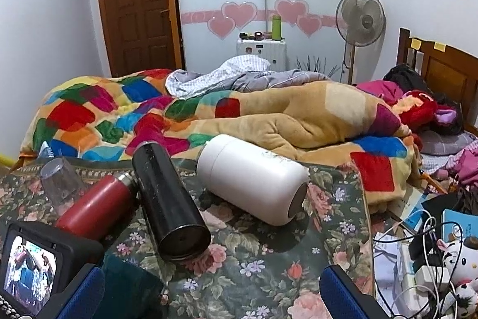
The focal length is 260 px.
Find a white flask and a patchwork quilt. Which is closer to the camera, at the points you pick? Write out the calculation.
White flask: at (262, 182), depth ≈ 28.3 cm
Patchwork quilt: at (94, 119), depth ≈ 77.2 cm
Depths: 28.3 < 77.2
Closer: white flask
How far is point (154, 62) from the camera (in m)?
2.464
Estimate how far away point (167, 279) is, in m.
0.279
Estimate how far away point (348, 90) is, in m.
0.591
